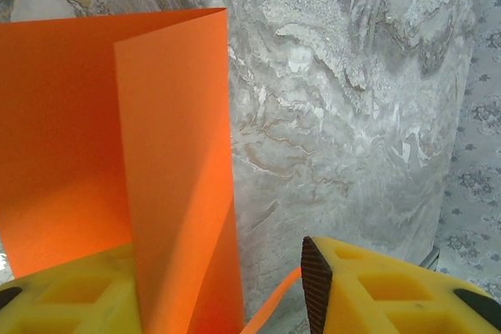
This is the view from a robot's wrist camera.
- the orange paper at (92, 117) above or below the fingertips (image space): Above
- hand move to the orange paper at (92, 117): Left 0.047m, then up 0.028m, then forward 0.031m
